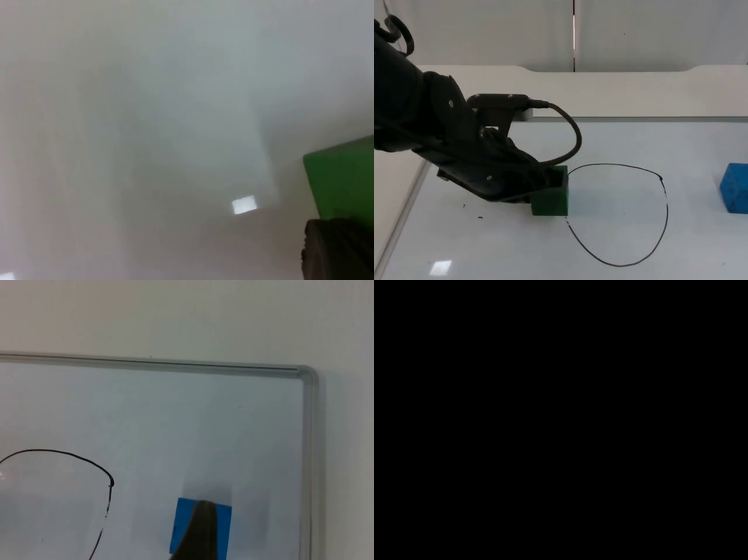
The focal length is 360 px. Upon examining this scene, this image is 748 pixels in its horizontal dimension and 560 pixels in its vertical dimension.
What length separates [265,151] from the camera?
0.473 ft

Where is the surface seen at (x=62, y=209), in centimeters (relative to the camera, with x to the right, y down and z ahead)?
(-4.6, 2.3, 13.1)

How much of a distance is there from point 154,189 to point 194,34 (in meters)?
0.064

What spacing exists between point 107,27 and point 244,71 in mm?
57

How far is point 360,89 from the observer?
15.2cm

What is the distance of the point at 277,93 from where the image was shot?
147mm

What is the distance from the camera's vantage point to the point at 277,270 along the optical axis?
0.460ft

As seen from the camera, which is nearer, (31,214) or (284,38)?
(31,214)

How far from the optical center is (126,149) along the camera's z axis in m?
0.137

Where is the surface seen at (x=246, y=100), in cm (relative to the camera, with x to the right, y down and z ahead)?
(2.3, -1.9, 14.5)

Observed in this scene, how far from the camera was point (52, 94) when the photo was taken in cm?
13.5

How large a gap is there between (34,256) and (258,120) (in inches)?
3.88

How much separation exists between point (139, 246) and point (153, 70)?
68 mm

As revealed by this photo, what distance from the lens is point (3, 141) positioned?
0.429 feet

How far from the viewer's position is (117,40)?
14.0 centimetres

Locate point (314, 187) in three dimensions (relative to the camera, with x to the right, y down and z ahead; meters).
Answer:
(0.049, 0.016, 0.141)

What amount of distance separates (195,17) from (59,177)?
0.270ft

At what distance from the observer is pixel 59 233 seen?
0.130 meters

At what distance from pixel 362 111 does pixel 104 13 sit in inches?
4.42
